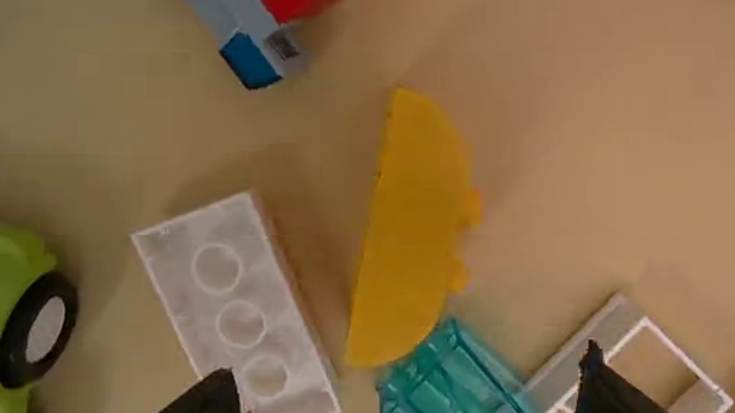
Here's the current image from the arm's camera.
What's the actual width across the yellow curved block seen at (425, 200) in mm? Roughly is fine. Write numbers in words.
Twenty-one millimetres.
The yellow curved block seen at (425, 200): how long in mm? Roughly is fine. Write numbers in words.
Fifty-eight millimetres.
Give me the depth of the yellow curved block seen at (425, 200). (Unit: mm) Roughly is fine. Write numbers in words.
One hundred twenty-six millimetres.
